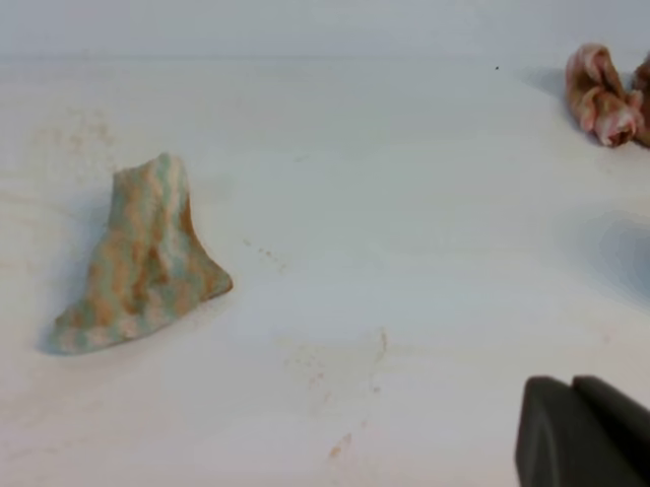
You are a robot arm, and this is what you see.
Q: The rag at 142,258 is it farther from camera than the spot at pixel 215,105?
A: no
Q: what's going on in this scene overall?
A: it's a pale, mostly empty surface with brownish smudges and specks on it. a patterned piece of fabric sits on the left, and something crumpled and reddish-brown is at the top right. a dark gripper pokes in at the bottom right corner.
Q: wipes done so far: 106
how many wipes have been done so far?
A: 106 wipes
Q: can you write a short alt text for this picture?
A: a patterned cloth lies on a stained white surface, with a crumpled reddish-brown bundle in the far corner.
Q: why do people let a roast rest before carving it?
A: resting helps the meat hold on to its juices so it stays moist when you slice it.
Q: Along the viewing direction, how far away is the spot at pixel 505,380? (in millimeters) Number only.
A: 303
Q: What is the direct line distance between the rag at 142,258 and the spot at pixel 215,105? (in millimeters) Number only.
A: 209
Q: How far does the camera sit from the spot at pixel 288,281? (in millimeters) Number only.
A: 344
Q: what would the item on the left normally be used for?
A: it looks like a cloth, so probably wiping up spills or cleaning surfaces.
